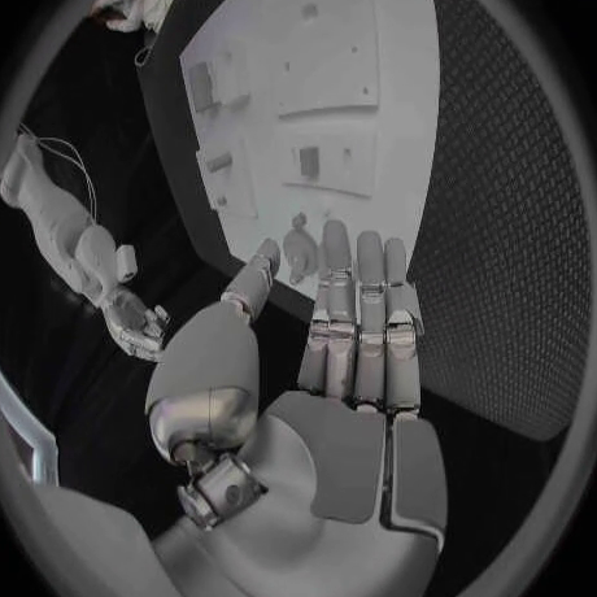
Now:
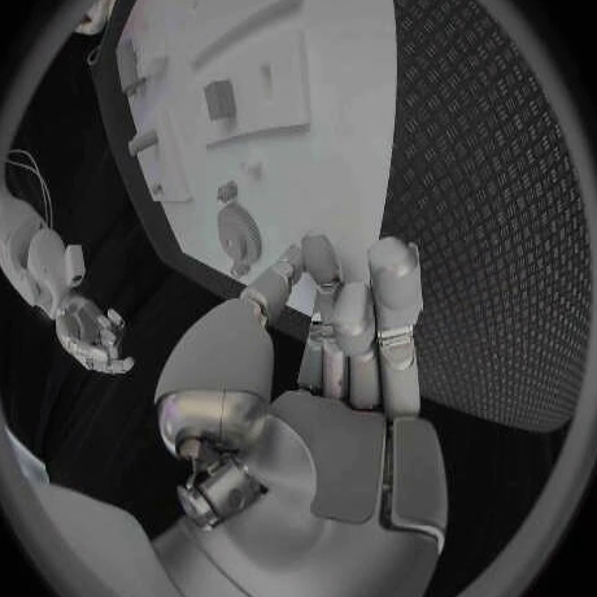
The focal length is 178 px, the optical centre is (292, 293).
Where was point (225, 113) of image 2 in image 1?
[312, 172]
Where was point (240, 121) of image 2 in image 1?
[321, 178]
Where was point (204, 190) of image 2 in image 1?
[272, 213]
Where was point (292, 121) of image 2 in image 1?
[361, 191]
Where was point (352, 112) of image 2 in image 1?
[399, 194]
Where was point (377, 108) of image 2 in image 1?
[414, 195]
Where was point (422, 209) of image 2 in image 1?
[435, 258]
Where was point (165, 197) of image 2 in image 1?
[228, 210]
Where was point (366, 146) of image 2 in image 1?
[405, 216]
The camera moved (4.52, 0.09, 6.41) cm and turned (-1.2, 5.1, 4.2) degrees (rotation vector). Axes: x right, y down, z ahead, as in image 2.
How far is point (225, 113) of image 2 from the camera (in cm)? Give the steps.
Same point in image 1: (312, 172)
Lens distortion: too large to triangulate
Depth by eye ~ 9.3 cm
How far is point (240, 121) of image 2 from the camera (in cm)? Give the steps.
Same point in image 1: (321, 178)
Lens distortion: too large to triangulate
Depth by eye ~ 10.5 cm
